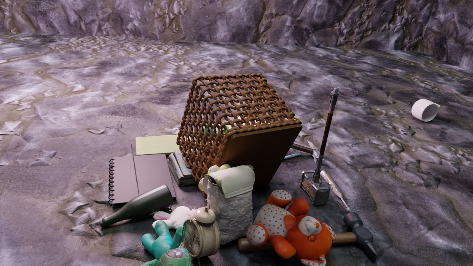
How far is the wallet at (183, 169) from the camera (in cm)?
101.3
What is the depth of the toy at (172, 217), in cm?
81.3
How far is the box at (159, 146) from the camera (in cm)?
113.7
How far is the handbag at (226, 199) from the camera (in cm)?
78.3
